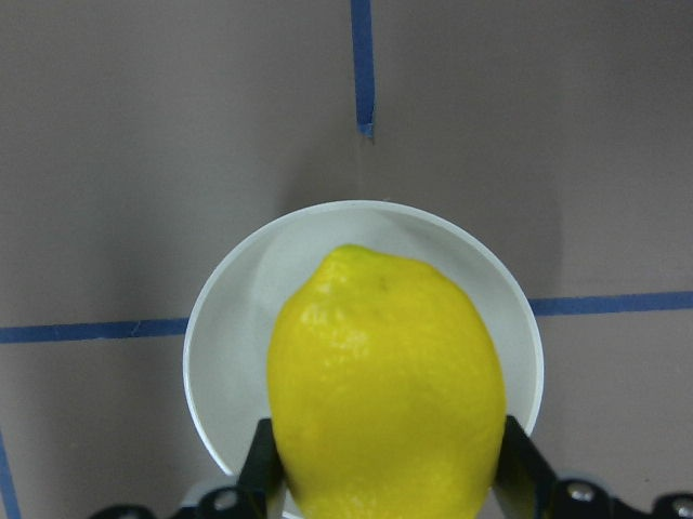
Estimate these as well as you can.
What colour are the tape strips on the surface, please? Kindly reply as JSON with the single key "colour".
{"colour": "blue"}
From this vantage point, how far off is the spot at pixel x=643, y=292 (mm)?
I'd estimate 267 millimetres.
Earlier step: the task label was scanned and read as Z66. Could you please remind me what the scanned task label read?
Z66
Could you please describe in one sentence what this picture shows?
A black gripper holds a yellow lemon above a white bowl on a grey-brown surface marked with strips of blue tape.
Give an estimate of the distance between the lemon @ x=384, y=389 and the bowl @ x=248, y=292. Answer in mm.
The distance is about 139 millimetres.
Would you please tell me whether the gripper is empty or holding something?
Holding something
